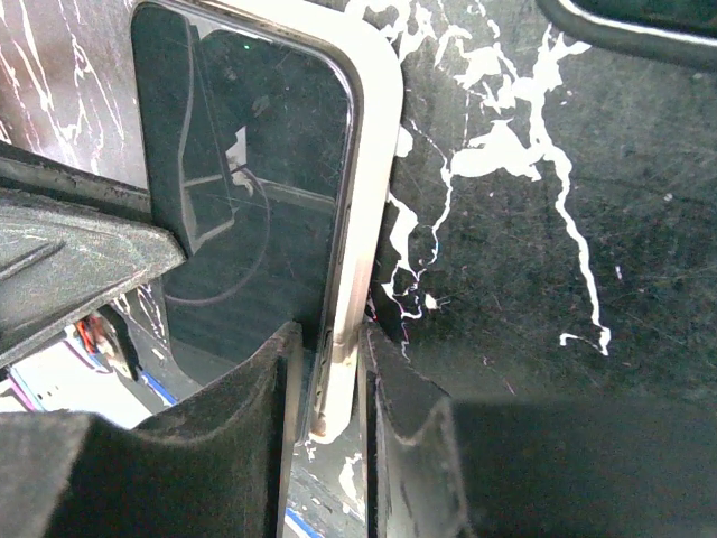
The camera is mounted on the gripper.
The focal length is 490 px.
forward distance from the gripper tips along the approach axis to the phone: 1.2 inches
lateral move to align with the phone: left 0.5 inches
